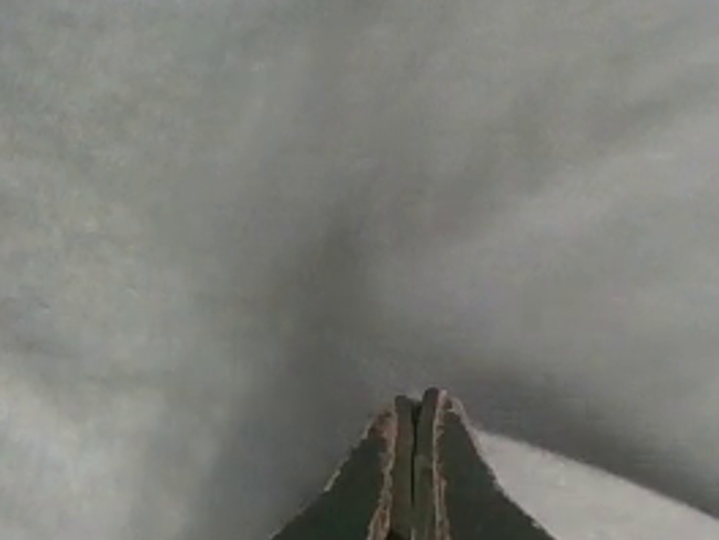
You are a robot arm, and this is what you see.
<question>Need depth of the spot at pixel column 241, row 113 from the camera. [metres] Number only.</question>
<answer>0.176</answer>
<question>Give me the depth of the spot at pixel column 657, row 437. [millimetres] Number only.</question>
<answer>198</answer>
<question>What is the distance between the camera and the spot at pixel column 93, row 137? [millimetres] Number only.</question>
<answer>174</answer>
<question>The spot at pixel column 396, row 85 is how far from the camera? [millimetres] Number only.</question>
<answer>179</answer>
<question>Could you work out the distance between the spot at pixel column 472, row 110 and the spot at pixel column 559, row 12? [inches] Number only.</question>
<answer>0.9</answer>
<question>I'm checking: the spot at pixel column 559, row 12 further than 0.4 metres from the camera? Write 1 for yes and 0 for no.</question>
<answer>0</answer>
